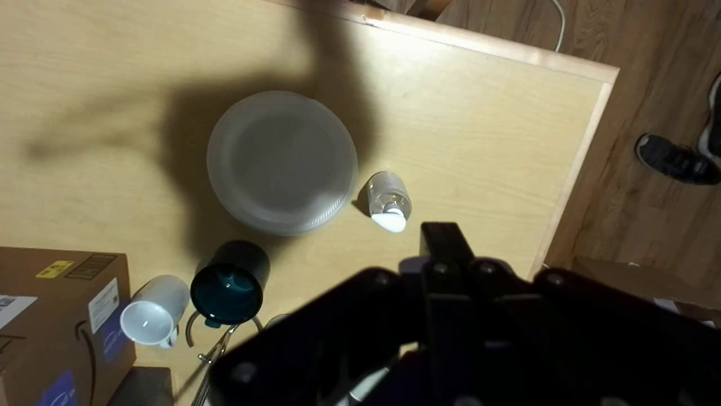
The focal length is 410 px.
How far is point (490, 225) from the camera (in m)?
0.687
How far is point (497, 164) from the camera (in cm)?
65.1
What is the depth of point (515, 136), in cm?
63.7
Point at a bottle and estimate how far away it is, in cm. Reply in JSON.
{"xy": [389, 201], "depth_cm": 54.1}
